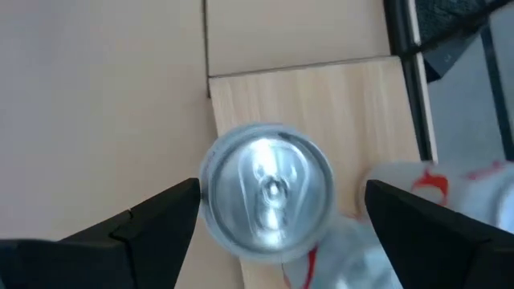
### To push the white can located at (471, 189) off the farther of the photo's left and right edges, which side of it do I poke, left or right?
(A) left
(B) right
B

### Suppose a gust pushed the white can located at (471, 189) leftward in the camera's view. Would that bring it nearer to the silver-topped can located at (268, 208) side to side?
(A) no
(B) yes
B

